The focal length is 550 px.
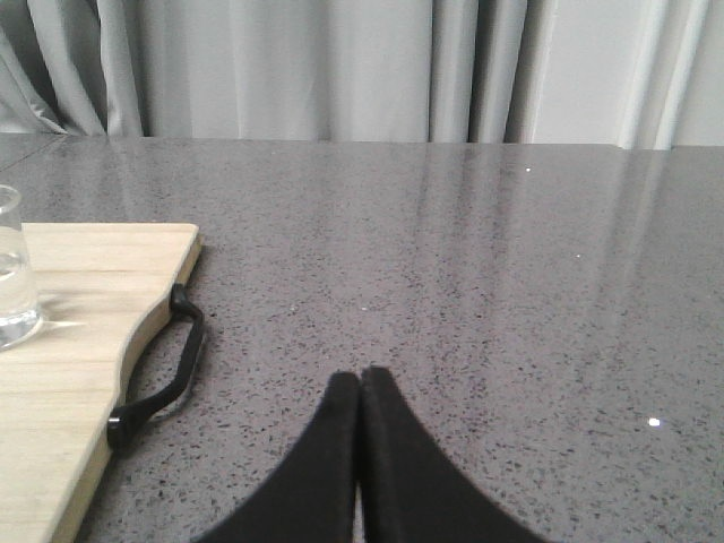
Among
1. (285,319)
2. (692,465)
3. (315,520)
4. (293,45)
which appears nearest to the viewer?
(315,520)

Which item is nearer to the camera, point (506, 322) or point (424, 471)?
point (424, 471)

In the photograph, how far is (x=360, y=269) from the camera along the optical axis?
14.18 inches

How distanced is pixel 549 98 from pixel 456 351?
0.494 metres

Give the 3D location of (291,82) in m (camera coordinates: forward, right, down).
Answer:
(0.648, -0.088, -0.207)

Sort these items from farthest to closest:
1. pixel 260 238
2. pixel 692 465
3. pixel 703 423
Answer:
pixel 260 238
pixel 703 423
pixel 692 465

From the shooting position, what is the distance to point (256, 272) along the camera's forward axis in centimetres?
35.1

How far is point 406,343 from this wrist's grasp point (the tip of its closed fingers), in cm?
16.9

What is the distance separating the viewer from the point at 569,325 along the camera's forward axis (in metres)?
0.307

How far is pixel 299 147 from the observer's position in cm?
63.9

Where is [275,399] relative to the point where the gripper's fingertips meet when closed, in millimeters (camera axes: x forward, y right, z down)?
(125, -40, 29)

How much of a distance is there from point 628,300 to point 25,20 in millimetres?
644

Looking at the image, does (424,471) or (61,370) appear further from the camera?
(61,370)

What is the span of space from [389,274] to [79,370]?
0.187m

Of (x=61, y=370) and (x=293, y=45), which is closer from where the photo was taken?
(x=61, y=370)

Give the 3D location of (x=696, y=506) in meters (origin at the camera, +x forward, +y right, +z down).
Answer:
(0.199, 0.118, 0.088)

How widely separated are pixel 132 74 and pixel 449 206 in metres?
0.406

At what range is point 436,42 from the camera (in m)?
0.644

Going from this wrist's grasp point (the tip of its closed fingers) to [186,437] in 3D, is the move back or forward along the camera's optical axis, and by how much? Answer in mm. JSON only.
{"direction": "forward", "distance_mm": 102}

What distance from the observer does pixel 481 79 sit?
676mm

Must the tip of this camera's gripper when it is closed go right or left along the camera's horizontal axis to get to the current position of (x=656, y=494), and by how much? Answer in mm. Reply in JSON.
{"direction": "right", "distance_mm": 105}

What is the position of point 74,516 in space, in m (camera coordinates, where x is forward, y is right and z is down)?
(0.172, -0.090, 0.079)

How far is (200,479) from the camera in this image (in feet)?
0.660

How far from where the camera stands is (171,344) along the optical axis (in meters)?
0.276

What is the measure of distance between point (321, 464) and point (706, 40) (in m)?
0.750

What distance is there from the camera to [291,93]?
0.654 m

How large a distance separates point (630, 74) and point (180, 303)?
0.607m
